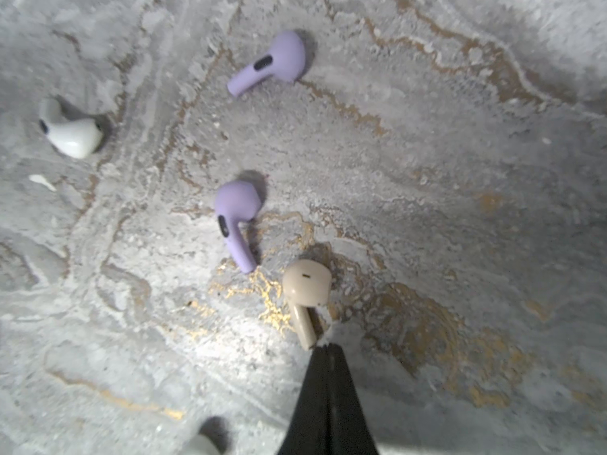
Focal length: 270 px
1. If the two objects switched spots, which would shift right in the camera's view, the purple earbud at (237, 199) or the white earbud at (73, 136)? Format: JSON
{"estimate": "the white earbud"}
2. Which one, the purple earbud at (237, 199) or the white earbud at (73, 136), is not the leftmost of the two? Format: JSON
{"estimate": "the purple earbud"}
